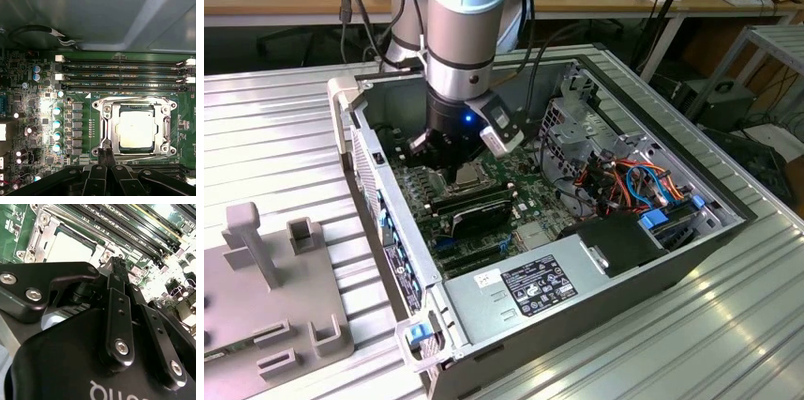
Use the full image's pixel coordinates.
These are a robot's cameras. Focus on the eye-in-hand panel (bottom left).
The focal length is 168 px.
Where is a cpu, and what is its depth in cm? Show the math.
Position in the image: (70, 248)
Edges: (52, 246), (89, 259)
Span in the image = √((89 − 52)² + (259 − 246)²) = 39 px
Real span ≈ 3.9 cm
Distance = focal length × real span / span in the image = 168 × 3.9 / 39 = 16.8 cm
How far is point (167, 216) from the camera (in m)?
0.153
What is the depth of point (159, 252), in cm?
16.9
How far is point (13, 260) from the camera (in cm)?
19.3
